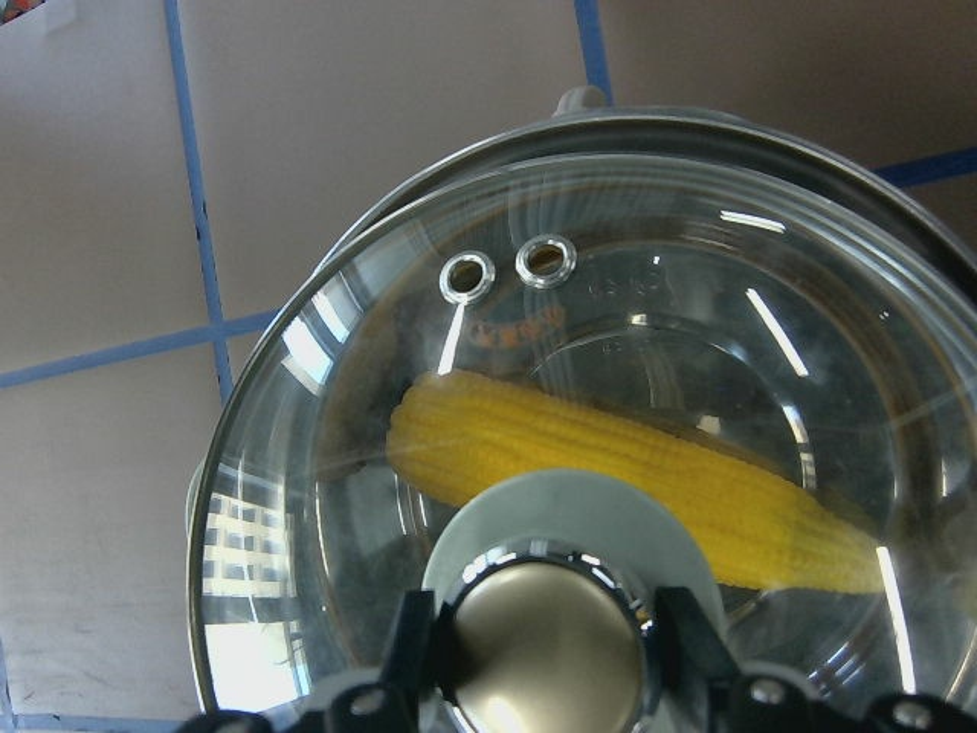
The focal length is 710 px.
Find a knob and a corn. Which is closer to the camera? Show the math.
Knob: pixel (542, 649), depth ≈ 13.2 cm
Corn: pixel (611, 460), depth ≈ 23.5 cm
Compare the depths: 13.2 < 23.5
Answer: knob
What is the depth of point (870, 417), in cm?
20.7
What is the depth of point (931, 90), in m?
0.28
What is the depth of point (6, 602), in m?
0.49
